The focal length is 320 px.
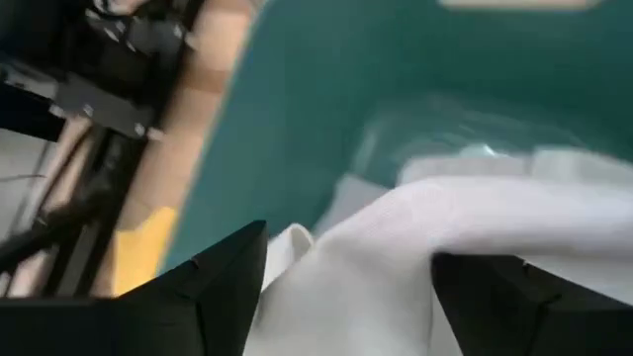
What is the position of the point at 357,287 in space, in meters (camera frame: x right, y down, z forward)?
(0.013, 0.034, 0.102)

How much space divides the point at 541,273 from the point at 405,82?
0.161 m

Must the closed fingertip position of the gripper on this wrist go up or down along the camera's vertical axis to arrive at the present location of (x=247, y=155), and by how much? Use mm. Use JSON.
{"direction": "up", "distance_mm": 30}

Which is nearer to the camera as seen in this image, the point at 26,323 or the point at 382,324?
the point at 26,323

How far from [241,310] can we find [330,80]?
13.8cm

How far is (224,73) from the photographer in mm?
319

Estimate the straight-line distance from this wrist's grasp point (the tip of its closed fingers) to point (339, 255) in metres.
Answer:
0.009

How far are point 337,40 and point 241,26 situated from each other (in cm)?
19.4

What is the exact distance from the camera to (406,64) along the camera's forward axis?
7.57 inches

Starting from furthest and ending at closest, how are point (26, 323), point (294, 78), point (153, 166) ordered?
1. point (153, 166)
2. point (294, 78)
3. point (26, 323)

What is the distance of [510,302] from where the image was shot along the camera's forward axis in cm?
6.5

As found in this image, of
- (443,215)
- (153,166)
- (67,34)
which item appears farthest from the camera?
(153,166)

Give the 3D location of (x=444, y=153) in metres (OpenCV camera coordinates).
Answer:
(0.083, -0.016, 0.209)

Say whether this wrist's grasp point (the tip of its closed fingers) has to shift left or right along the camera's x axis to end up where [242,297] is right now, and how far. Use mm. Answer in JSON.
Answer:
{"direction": "left", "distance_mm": 30}

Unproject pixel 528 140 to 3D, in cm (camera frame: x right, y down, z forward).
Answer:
(12.5, -2.2, 18.9)

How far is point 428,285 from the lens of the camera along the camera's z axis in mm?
98

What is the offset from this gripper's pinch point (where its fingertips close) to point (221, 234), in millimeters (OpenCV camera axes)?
(-57, 8, 46)

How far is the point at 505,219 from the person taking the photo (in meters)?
0.086

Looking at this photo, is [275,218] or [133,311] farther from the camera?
[275,218]

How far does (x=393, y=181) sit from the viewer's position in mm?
220

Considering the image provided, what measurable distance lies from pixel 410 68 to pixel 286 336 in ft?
0.532

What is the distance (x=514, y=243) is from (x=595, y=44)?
0.103 meters

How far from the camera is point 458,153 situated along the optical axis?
0.205 m

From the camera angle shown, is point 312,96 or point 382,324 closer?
point 382,324

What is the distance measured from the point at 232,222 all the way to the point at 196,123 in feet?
0.645

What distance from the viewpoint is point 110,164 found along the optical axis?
1.107 ft

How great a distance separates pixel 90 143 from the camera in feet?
1.255
